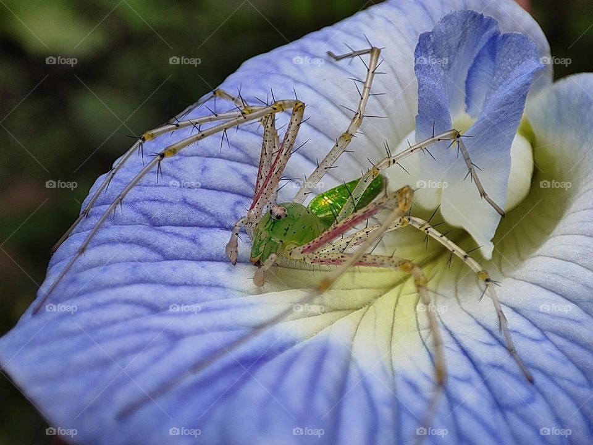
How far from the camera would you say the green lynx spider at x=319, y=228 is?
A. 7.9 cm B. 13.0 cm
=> A
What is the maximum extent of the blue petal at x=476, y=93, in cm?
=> 1.8 cm
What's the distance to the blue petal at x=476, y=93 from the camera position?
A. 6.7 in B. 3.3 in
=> B
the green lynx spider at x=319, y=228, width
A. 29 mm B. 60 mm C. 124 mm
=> A
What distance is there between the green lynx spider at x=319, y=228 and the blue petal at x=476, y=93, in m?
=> 0.017 m
